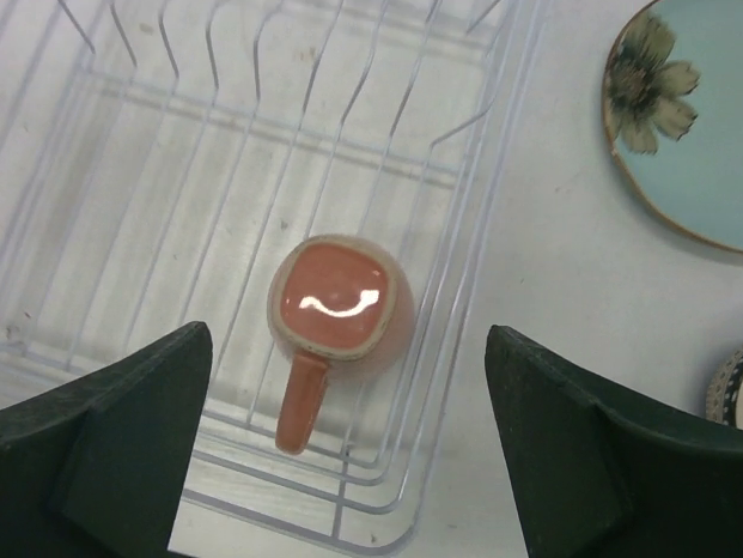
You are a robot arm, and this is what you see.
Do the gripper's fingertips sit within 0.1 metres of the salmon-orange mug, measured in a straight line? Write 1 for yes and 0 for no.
1
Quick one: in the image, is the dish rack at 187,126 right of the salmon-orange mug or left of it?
left
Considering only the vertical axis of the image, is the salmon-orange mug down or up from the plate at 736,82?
down
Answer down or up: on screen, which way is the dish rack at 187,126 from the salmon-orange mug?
up
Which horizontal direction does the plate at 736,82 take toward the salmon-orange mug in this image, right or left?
left
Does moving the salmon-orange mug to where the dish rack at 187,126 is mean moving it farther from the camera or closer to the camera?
farther
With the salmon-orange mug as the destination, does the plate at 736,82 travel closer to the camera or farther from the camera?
closer
